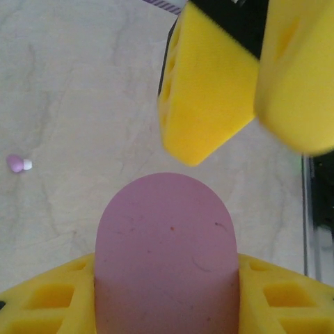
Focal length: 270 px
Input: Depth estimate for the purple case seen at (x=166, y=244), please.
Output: 7.2 centimetres from the camera.
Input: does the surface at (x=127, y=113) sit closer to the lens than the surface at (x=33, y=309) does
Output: no
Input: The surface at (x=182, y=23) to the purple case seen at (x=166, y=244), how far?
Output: The distance is about 8.4 centimetres.
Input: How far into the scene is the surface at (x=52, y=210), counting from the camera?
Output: About 29.5 centimetres.
